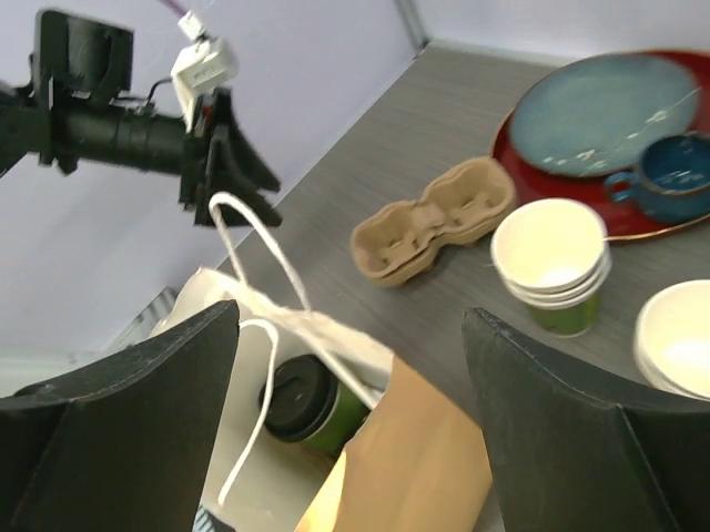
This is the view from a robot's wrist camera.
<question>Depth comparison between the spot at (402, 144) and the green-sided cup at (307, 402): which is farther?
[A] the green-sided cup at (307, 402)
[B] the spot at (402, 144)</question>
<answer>[B] the spot at (402, 144)</answer>
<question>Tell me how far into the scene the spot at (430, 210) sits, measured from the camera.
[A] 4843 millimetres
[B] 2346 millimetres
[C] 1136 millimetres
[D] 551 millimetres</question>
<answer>[D] 551 millimetres</answer>
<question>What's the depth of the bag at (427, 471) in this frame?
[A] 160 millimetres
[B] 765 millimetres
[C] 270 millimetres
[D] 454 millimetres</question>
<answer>[C] 270 millimetres</answer>
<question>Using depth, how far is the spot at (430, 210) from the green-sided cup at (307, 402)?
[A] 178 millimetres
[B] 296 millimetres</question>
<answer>[B] 296 millimetres</answer>
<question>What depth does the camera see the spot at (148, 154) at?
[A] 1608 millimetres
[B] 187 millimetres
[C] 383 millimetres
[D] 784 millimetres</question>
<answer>[C] 383 millimetres</answer>
